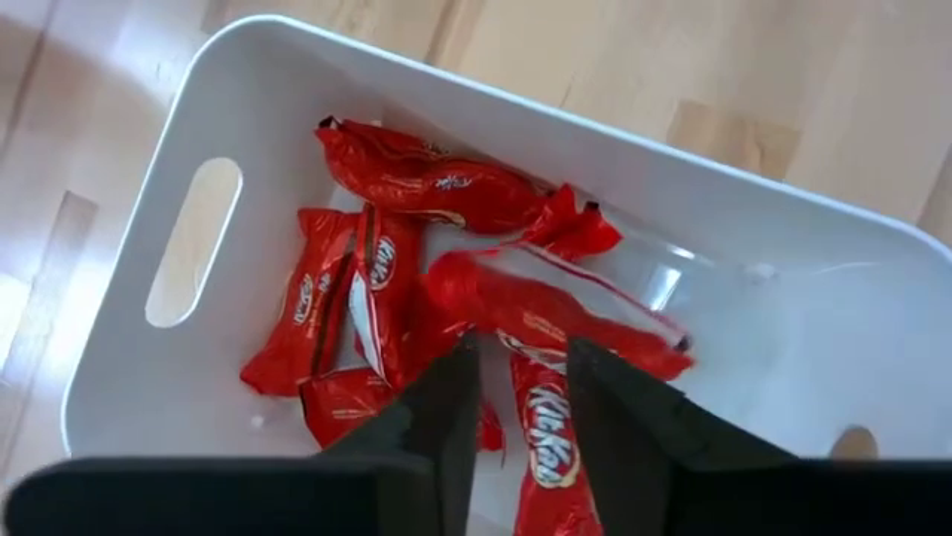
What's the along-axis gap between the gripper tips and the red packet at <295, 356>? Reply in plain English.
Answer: Moving straight along its axis, the tool tip reaches the level of the red packet at <295, 356> after 6.6cm.
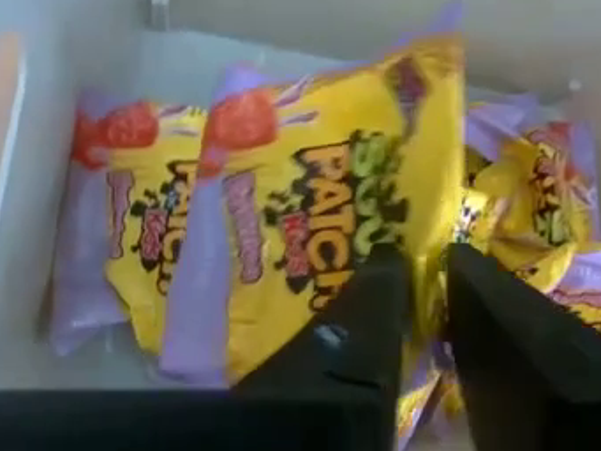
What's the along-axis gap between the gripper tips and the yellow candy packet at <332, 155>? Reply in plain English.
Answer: Moving straight along its axis, the tool tip reaches the level of the yellow candy packet at <332, 155> after 2.1cm.
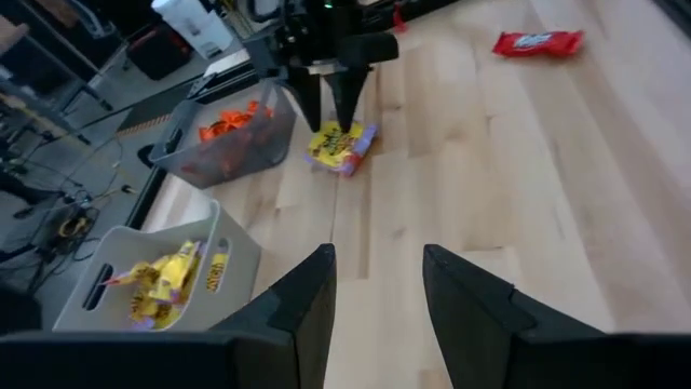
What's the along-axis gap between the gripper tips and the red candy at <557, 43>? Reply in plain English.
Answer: Moving straight along its axis, the tool tip reaches the level of the red candy at <557, 43> after 30.6cm.
